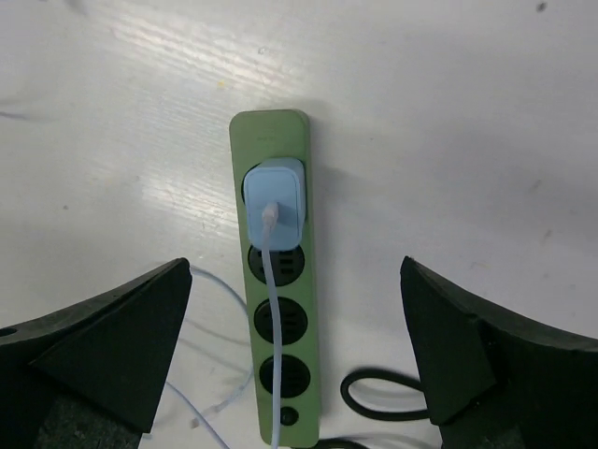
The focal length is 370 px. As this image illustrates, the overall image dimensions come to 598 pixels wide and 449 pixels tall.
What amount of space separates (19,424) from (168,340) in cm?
6.1

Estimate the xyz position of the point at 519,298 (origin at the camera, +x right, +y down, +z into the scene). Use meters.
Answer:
(0.149, 0.053, 0.255)

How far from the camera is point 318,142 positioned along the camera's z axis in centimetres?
23.6

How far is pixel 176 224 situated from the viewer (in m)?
0.262

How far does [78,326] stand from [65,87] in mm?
223

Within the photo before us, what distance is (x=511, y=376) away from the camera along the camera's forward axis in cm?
6.7

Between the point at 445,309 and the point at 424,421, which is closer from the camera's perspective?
the point at 445,309

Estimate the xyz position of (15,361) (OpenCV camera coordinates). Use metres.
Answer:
(-0.050, 0.024, 0.062)

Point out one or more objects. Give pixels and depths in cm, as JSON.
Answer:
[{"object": "plug", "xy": [274, 206], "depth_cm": 17.2}, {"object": "strip", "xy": [276, 131], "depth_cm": 20.8}]

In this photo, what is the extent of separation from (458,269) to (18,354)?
0.246 metres

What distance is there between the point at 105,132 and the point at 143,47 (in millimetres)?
62

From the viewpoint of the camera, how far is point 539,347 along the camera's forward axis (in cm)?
6.2

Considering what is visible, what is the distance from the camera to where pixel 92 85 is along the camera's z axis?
23.8cm

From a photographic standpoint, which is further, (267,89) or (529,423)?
(267,89)

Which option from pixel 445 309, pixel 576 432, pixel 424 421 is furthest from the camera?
pixel 424 421

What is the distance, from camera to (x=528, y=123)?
221mm

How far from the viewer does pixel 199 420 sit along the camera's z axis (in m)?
0.315

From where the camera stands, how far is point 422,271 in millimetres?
125
